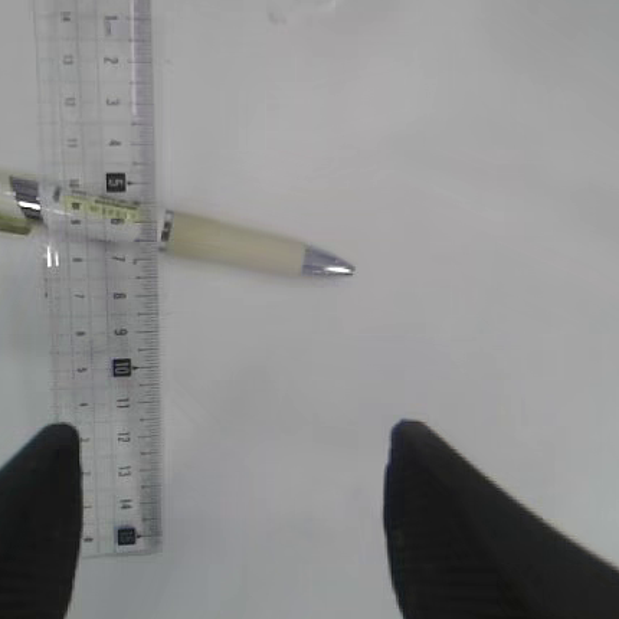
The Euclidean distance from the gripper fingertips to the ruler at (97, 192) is 0.09 m.
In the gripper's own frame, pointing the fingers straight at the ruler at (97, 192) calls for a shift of 0.04 m left and 0.03 m up.
